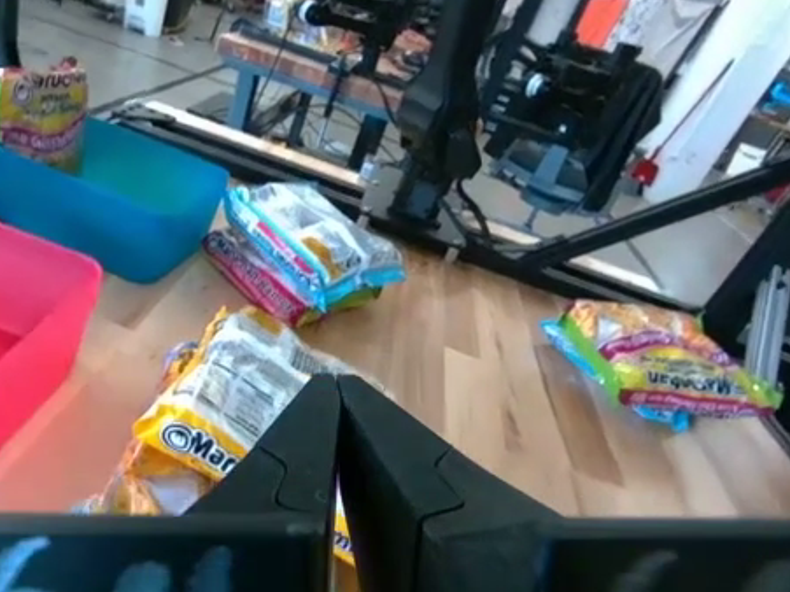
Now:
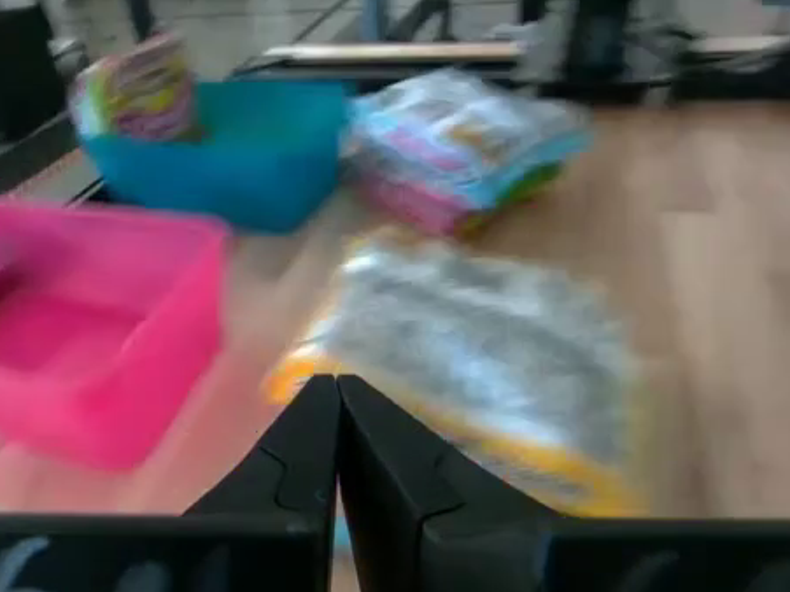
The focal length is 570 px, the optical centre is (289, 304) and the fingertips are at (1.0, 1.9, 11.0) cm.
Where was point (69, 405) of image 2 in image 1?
out of view
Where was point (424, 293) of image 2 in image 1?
[280, 371]
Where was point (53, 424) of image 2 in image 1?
out of view
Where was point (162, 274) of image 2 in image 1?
[33, 294]
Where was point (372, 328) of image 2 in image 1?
[232, 392]
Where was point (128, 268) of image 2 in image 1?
out of view
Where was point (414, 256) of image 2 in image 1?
[271, 338]
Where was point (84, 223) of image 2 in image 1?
out of view
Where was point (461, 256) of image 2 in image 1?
[303, 347]
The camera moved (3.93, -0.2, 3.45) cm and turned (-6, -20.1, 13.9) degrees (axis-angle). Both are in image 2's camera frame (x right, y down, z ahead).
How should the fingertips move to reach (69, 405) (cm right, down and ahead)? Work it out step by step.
Same point in image 1: out of view, so can't triangulate
Depth ≈ 22.1 cm
Right of the camera = (x − centre x) × depth / focal length = (69 − 289) × 22.1 / 570 = -8.5 cm
Down from the camera = (y − centre y) × depth / focal length = (405 − 304) × 22.1 / 570 = 3.9 cm
From the fingertips = (right, down, depth) − fingertips = (-8.5, 3.9, 22.1) − (1.0, 1.9, 11.0) = (-9.5, 2.0, 11.1) cm
Is that point where the fingertips would close? no
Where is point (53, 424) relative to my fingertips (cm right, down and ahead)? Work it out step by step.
Same point in image 1: out of view, so can't triangulate
Depth ≈ 24.2 cm
Right of the camera = (x − centre x) × depth / focal length = (53 − 289) × 24.2 / 570 = -10.0 cm
Down from the camera = (y − centre y) × depth / focal length = (424 − 304) × 24.2 / 570 = 5.1 cm
From the fingertips = (right, down, depth) − fingertips = (-10.0, 5.1, 24.2) − (1.0, 1.9, 11.0) = (-11.0, 3.2, 13.2) cm
Is that point where the fingertips would close? no
